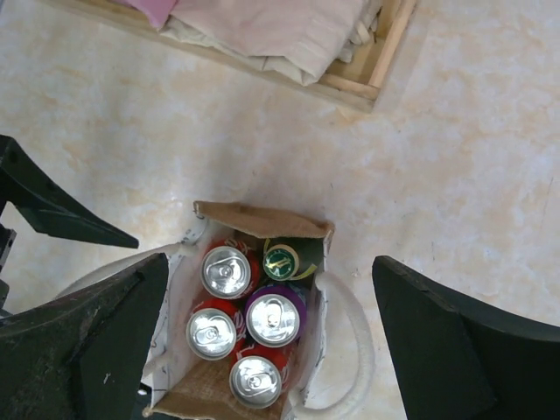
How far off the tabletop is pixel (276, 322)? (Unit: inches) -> 4.6 inches.
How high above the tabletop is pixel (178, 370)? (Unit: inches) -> 4.5 inches.
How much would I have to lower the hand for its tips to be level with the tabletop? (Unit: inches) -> 12.2 inches.
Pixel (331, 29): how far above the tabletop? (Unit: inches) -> 3.4 inches.
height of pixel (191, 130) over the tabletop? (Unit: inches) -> 0.0 inches.
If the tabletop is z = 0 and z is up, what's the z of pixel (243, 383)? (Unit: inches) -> 4.6 inches.
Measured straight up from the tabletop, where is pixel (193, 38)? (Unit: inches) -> 2.7 inches.
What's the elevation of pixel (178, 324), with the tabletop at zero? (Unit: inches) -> 4.4 inches.
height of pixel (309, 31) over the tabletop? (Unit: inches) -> 3.7 inches.
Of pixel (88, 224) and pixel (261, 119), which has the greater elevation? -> Pixel (88, 224).
